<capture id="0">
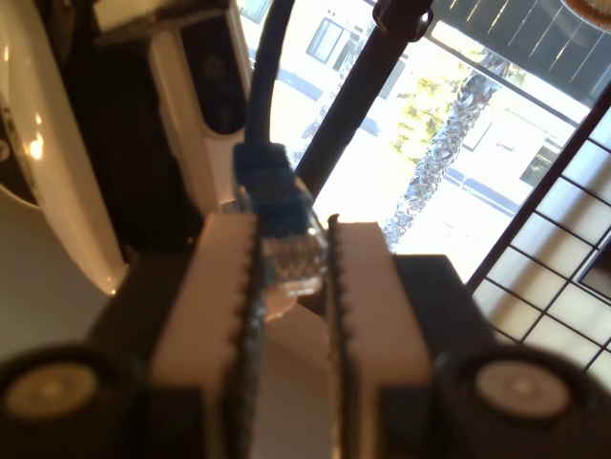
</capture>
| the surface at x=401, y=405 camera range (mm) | 75 |
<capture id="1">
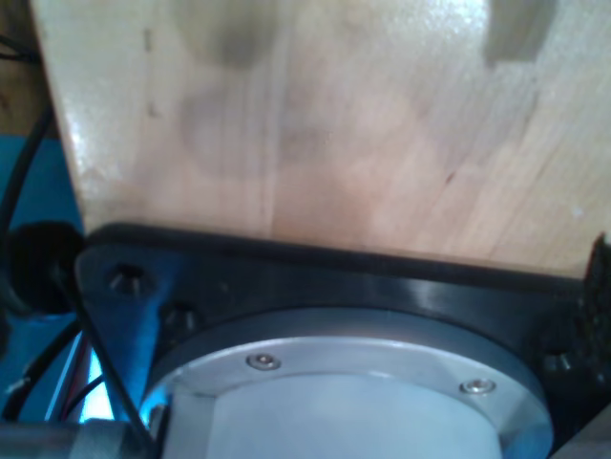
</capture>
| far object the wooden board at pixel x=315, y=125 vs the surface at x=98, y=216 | surface at x=98, y=216 |
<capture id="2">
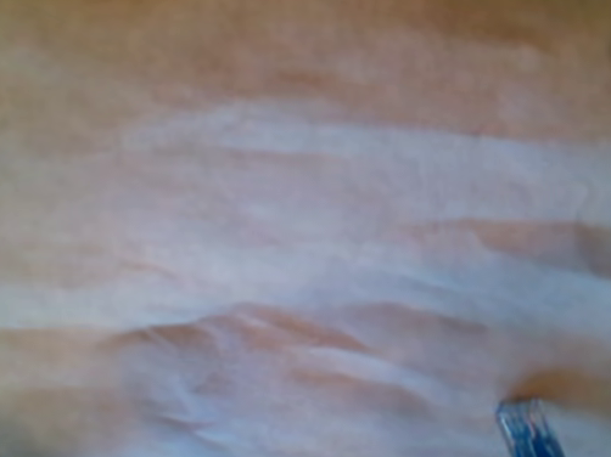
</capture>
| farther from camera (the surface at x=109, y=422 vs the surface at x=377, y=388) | surface at x=109, y=422 |
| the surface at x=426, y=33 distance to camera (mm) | 131 |
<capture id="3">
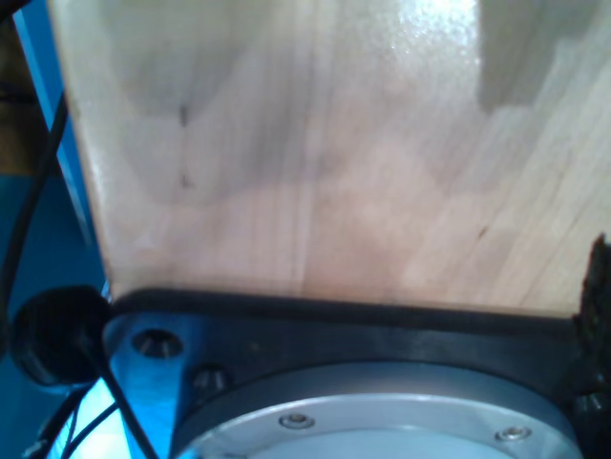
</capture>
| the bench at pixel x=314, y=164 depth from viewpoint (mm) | 105 |
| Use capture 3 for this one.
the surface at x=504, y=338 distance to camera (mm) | 134 |
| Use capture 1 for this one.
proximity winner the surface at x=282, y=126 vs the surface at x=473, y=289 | surface at x=282, y=126 |
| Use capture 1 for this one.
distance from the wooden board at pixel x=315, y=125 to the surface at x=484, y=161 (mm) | 34 |
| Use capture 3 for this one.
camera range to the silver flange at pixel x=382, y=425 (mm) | 140 |
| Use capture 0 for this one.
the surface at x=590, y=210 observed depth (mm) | 2139 |
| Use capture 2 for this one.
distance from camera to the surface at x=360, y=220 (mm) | 164 |
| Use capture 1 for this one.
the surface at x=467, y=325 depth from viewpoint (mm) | 142 |
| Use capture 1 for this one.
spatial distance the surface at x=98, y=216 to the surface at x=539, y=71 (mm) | 95 |
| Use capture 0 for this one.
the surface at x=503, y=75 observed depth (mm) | 2492 |
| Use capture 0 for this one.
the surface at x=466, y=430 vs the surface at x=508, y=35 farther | surface at x=508, y=35 |
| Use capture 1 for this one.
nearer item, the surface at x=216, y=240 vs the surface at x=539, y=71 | surface at x=539, y=71 |
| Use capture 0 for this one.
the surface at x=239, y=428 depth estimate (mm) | 70 |
